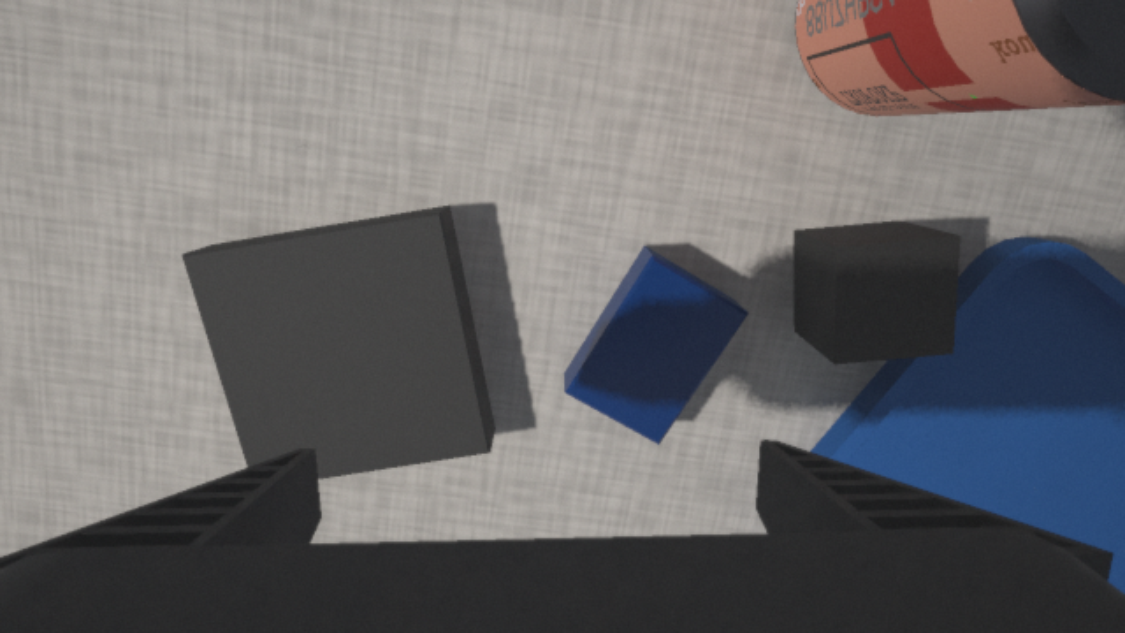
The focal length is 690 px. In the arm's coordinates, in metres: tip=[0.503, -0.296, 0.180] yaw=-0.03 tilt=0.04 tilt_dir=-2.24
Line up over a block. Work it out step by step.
Block: pixel (653, 345)
Going straight down, the gripper lands at: (545, 342)
Gap right in the image ≈ 0.038 m
Gap up in the image ≈ 0.006 m
Image right, in the arm's axes = (cos(yaw), sin(yaw)) = (cos(-0.03), sin(-0.03)) = (1.000, -0.030)
Image up, in the arm's axes = (-sin(yaw), cos(yaw)) = (0.030, 1.000)
Move = gap right × image right + gap up × image up = 0.038 × (1.000, -0.030) + 0.006 × (0.030, 1.000) = (0.038, 0.005) m
New position = tip + move = (0.503, -0.296) + (0.038, 0.005) = (0.541, -0.291) m
Distance to move = √(0.038² + 0.005²) = 0.038 m
Lined up before the move (within 0.02 m)? 0.038 ≥ 0.02, so no
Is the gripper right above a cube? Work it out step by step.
Cube: pixel (876, 291)
Going straight down, the gripper lands at: (545, 342)
Gap right in the image ≈ 0.107 m
Gap up in the image ≈ 0.029 m
Image right, in the arm's axes = (cos(yaw), sin(yaw)) = (cos(-0.03), sin(-0.03)) = (1.000, -0.030)
Image up, in the arm's axes = (-sin(yaw), cos(yaw)) = (0.030, 1.000)
Move = gap right × image right + gap up × image up = 0.107 × (1.000, -0.030) + 0.029 × (0.030, 1.000) = (0.108, 0.026) m
New position = tip + move = (0.503, -0.296) + (0.108, 0.026) = (0.611, -0.270) m
Distance to move = √(0.108² + 0.026²) = 0.111 m
Lined up (within 0.02 m)? 0.111 ≥ 0.02, so no
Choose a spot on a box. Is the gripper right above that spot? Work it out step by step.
Box: pixel (347, 343)
Going straight down, the gripper lands at: (545, 342)
Gap right in the image ≈ -0.069 m
Gap up in the image ≈ 0.007 m
Image right, in the arm's axes = (cos(yaw), sin(yaw)) = (cos(-0.03), sin(-0.03)) = (1.000, -0.030)
Image up, in the arm's axes = (-sin(yaw), cos(yaw)) = (0.030, 1.000)
Move = gap right × image right + gap up × image up = -0.069 × (1.000, -0.030) + 0.007 × (0.030, 1.000) = (-0.069, 0.009) m
New position = tip + move = (0.503, -0.296) + (-0.069, 0.009) = (0.434, -0.287) m
Distance to move = √((-0.069)² + 0.009²) = 0.070 m
Lined up (within 0.02 m)? 0.070 ≥ 0.02, so no
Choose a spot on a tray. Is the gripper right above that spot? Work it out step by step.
Tray: pixel (1011, 400)
Going straight down, the gripper lands at: (545, 342)
Gap right in the image ≈ 0.185 m
Gap up in the image ≈ -0.023 m
Image right, in the arm's axes = (cos(yaw), sin(yaw)) = (cos(-0.03), sin(-0.03)) = (1.000, -0.030)
Image up, in the arm's axes = (-sin(yaw), cos(yaw)) = (0.030, 1.000)
Move = gap right × image right + gap up × image up = 0.185 × (1.000, -0.030) + (-0.023) × (0.030, 1.000) = (0.184, -0.029) m
New position = tip + move = (0.503, -0.296) + (0.184, -0.029) = (0.687, -0.325) m
Distance to move = √(0.184² + (-0.029)²) = 0.186 m
Lined up (within 0.02 m)? 0.186 ≥ 0.02, so no
